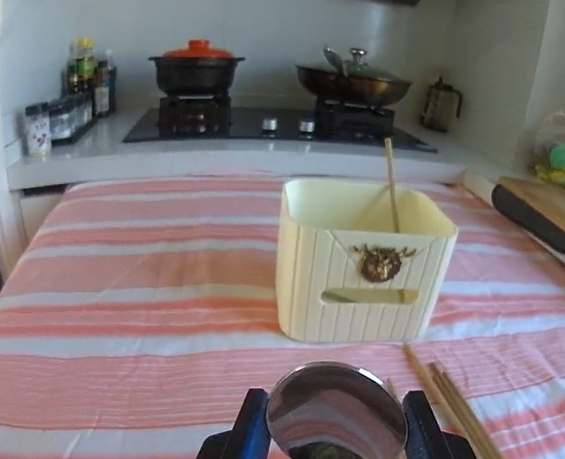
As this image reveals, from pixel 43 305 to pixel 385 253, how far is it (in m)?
0.38

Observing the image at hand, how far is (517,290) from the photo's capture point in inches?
19.63

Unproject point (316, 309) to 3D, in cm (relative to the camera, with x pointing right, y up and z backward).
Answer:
(3.2, -7.4, -36.8)

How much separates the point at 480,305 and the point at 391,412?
1.381 ft

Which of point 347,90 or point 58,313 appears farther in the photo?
point 347,90

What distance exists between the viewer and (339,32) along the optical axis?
4.097 feet

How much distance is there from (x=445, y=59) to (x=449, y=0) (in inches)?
9.44

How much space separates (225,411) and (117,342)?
0.14 metres

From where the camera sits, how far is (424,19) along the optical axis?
1.25 meters

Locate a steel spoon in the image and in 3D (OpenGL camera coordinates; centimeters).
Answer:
(338,428), at (1.5, -5.7, -10.5)

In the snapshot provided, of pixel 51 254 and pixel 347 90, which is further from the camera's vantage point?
pixel 347 90

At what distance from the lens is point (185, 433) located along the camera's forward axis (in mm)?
276

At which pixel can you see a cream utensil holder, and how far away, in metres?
[367, 259], 0.343 metres

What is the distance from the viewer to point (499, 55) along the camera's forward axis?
1032 millimetres

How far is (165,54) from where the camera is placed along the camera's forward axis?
0.93 m

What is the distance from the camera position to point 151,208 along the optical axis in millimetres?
642

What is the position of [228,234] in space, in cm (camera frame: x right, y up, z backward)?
(-7.7, -0.6, -57.6)

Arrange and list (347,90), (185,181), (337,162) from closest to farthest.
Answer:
(185,181), (337,162), (347,90)

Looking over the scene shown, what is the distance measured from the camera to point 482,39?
1.10m

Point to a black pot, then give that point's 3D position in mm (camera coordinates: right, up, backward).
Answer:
(196, 70), at (-215, 393, -919)

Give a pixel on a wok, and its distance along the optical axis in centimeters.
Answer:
(354, 83), 94.2 centimeters
